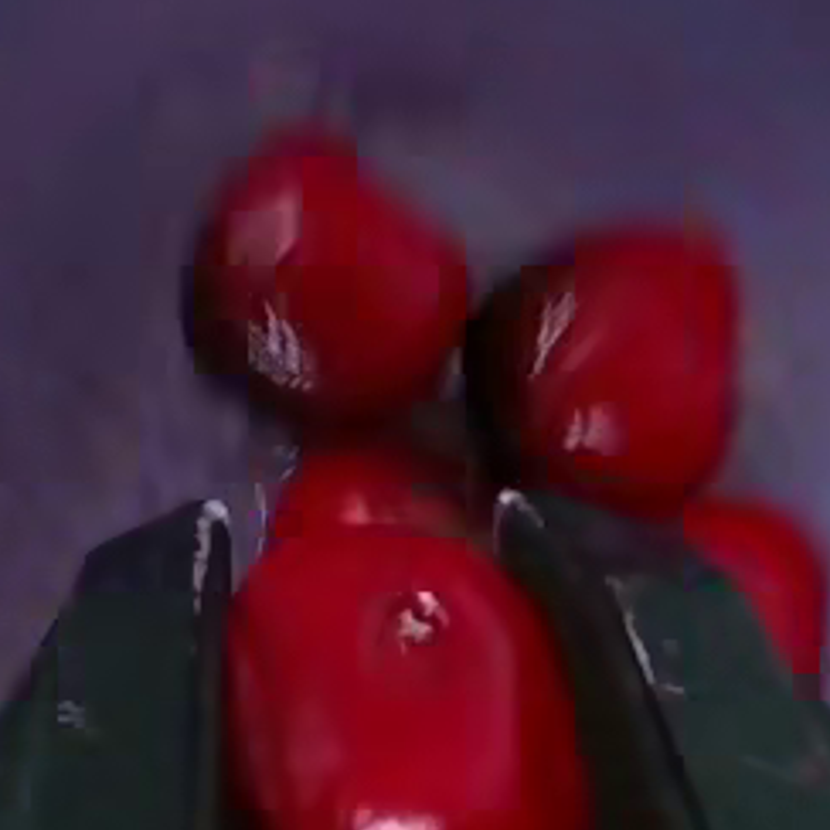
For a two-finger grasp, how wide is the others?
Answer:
~3.1 cm
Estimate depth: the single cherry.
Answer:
~7.1 cm
